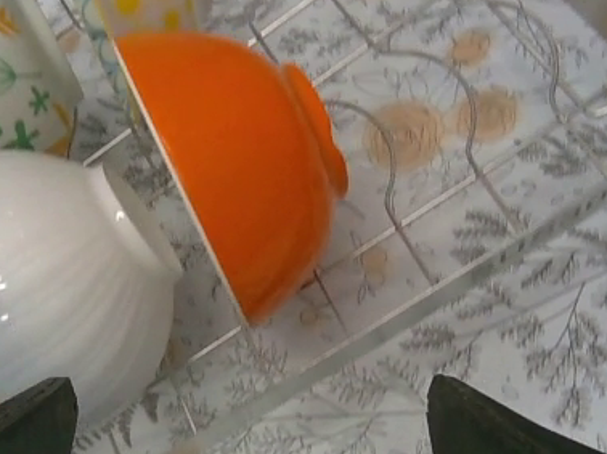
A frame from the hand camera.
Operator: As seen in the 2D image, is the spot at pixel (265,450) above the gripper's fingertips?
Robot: No.
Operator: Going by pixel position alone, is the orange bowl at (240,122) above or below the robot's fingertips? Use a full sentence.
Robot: The orange bowl at (240,122) appears above the robot's fingertips in the picture.
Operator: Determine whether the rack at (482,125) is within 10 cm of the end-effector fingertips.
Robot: no
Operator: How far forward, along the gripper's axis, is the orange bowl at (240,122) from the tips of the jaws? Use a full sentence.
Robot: Moving straight along its axis, the tool tip reaches the level of the orange bowl at (240,122) after 9.0 cm.
